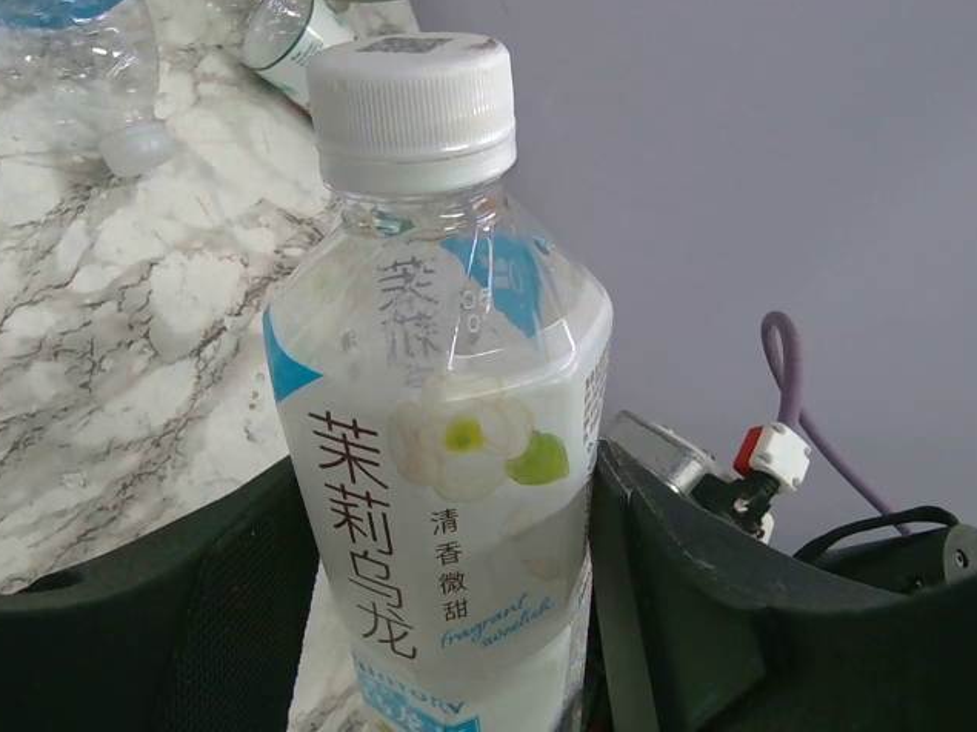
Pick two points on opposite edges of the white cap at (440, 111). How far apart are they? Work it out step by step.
Real size ≈ 2.9 cm
Endpoints: (315, 123), (512, 105)
Size in the image = sqrt((512 - 315)^2 + (123 - 105)^2) = 198 px
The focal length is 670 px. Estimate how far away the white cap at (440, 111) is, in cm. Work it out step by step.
Distance = focal length * real size / size in the image = 670 * 2.9 / 198 = 9.8 cm
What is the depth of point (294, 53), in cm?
41.0
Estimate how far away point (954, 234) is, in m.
0.587
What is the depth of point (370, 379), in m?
0.097
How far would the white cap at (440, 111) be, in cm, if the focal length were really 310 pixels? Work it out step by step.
Distance = focal length * real size / size in the image = 310 * 2.9 / 198 = 4.5 cm
